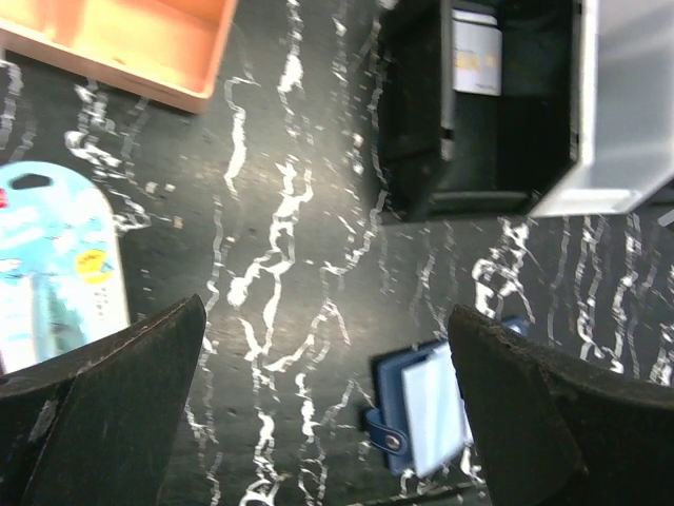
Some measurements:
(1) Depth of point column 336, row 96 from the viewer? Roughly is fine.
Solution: about 31 centimetres
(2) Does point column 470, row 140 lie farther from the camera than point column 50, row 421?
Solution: yes
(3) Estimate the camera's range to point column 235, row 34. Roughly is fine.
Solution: about 28 centimetres
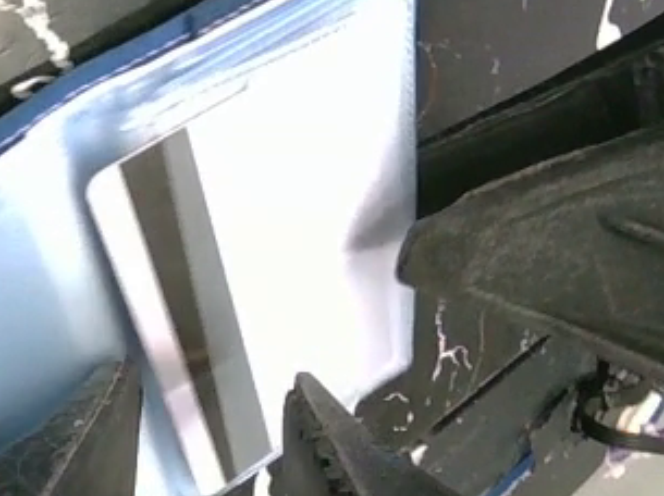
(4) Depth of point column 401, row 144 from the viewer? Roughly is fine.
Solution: about 17 centimetres
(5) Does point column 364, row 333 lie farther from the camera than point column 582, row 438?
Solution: no
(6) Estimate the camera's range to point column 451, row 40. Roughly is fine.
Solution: about 20 centimetres
